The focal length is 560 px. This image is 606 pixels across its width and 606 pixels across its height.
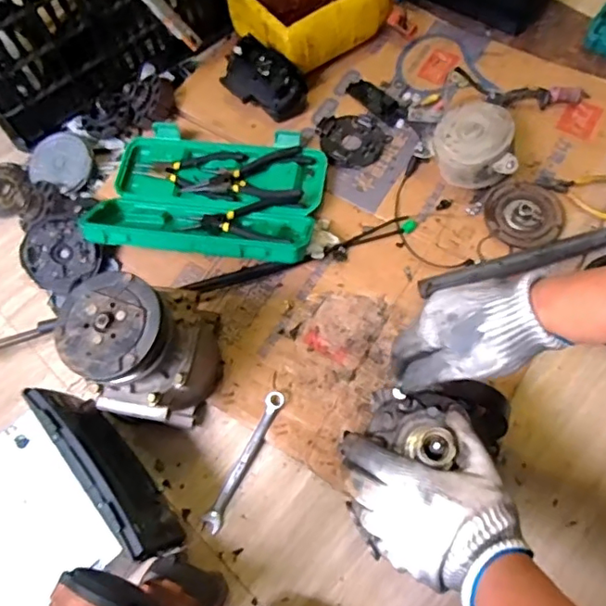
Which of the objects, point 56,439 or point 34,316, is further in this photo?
point 34,316

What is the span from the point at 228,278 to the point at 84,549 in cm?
35.4

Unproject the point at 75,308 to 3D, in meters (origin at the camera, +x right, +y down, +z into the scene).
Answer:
(-0.217, 0.005, 0.533)

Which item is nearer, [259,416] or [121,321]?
[121,321]

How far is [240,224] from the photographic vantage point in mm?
734

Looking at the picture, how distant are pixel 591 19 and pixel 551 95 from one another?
0.195m

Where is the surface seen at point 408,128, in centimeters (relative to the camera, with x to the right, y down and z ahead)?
(15.4, -25.7, 82.1)

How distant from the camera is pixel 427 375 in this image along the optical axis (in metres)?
0.462

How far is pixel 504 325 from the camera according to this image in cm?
41.6

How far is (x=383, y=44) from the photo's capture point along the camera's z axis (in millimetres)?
884

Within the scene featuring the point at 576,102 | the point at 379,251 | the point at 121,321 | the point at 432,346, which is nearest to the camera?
the point at 432,346

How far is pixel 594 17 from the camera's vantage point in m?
0.891

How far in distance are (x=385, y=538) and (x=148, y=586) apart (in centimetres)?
22.7

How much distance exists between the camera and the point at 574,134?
797 mm

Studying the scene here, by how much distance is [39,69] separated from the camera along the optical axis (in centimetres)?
77.5

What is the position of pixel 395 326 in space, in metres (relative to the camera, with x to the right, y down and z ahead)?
(0.115, 0.029, 0.698)

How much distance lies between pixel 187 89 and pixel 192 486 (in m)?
0.570

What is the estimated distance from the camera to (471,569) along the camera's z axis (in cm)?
42.3

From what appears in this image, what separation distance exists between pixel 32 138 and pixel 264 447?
1.935 ft

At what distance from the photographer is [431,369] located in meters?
0.459

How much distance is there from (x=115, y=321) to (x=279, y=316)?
0.811 feet

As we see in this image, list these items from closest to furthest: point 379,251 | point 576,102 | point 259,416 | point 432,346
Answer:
point 432,346 < point 259,416 < point 379,251 < point 576,102

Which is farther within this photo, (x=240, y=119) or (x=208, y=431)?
(x=240, y=119)
